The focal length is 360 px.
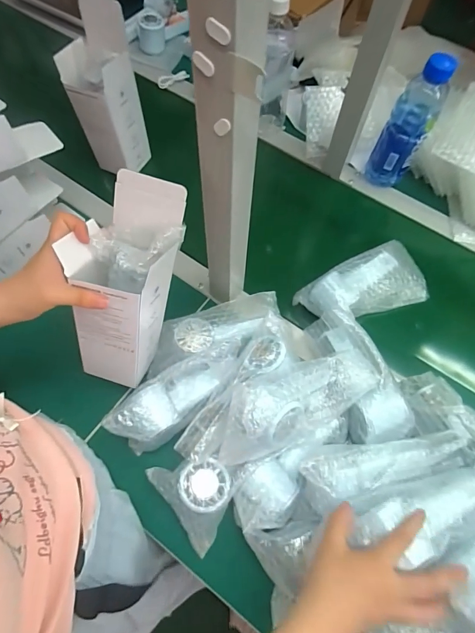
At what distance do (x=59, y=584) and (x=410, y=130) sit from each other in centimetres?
72.1

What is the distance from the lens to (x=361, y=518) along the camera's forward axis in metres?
0.359

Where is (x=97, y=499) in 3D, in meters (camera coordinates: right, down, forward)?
(-0.135, 0.177, 0.347)

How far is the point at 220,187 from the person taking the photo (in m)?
0.371

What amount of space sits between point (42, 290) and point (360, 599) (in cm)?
39.9

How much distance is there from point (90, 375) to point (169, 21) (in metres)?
0.838

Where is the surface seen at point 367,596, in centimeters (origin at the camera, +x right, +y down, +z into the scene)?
(11.3, 24.5, 31.5)

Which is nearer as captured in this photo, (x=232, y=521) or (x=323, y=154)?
(x=232, y=521)

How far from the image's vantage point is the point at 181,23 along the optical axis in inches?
32.55

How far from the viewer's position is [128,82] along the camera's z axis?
56.1 cm

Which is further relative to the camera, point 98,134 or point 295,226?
point 295,226

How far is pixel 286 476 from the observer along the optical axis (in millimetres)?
423

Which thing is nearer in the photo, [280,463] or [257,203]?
[280,463]

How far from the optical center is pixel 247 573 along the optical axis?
1.394ft

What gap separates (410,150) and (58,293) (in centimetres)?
59.2

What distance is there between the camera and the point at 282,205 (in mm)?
786

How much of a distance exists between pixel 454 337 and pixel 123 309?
3.161ft

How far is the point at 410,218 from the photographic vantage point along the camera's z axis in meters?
0.675

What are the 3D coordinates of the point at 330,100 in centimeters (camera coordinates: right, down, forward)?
(17.4, -40.3, 67.2)

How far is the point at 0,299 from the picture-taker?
339mm

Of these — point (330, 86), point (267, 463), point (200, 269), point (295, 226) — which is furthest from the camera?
point (295, 226)

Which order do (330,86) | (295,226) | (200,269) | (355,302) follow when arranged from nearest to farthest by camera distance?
(355,302) < (200,269) < (330,86) < (295,226)

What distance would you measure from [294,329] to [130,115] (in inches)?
17.71
